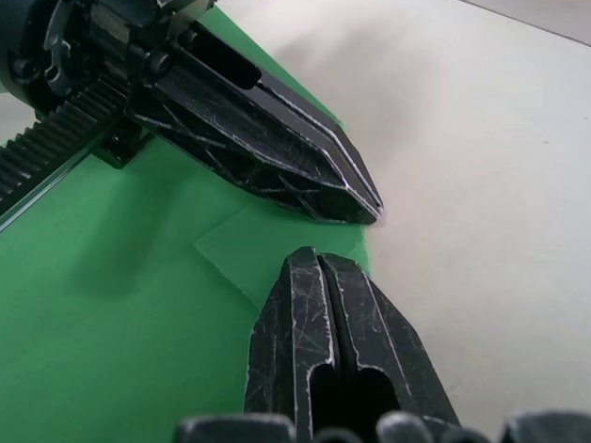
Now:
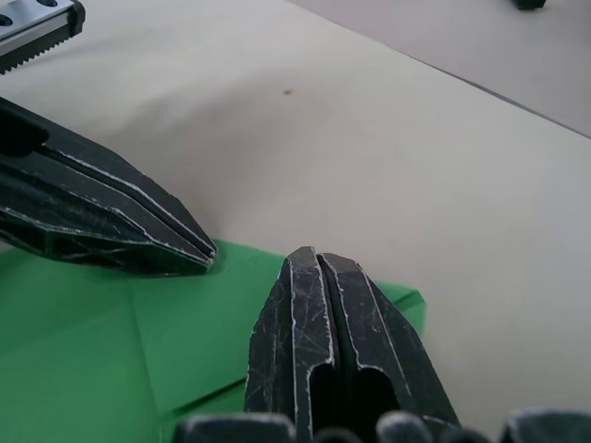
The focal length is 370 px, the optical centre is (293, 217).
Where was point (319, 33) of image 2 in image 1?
out of view
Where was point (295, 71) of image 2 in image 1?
out of view
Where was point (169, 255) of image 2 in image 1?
moved
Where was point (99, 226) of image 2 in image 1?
moved
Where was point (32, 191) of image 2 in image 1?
moved
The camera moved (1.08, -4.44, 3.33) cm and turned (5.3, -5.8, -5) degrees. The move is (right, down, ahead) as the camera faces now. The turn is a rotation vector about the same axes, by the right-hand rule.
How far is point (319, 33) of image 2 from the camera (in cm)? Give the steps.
Same point in image 1: out of view, so can't triangulate
Estimated depth ≈ 21.6 cm
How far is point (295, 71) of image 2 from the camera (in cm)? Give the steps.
Same point in image 1: out of view, so can't triangulate
Estimated depth ≈ 19.0 cm
